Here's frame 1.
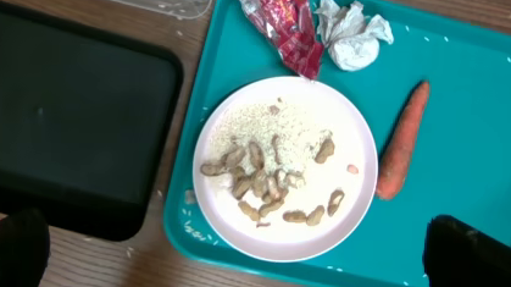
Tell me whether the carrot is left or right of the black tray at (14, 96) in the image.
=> right
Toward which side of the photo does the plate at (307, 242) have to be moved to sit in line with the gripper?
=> left
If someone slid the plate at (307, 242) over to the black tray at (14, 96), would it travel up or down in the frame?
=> up
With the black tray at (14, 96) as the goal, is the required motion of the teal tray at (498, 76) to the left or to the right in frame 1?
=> left
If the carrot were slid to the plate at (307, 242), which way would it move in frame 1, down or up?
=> down
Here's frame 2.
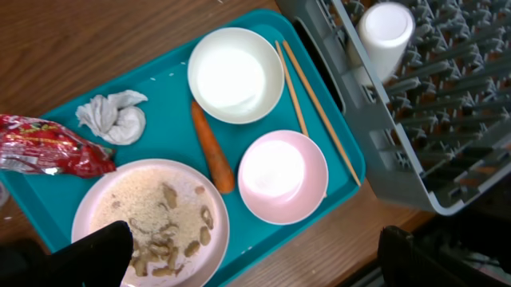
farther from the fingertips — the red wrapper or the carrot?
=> red wrapper
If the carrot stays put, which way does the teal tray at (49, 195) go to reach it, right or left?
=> right
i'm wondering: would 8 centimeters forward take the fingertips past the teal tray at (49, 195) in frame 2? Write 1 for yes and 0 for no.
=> 0
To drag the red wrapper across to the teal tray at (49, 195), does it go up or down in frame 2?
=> down
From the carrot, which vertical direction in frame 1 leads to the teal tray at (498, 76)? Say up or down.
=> up
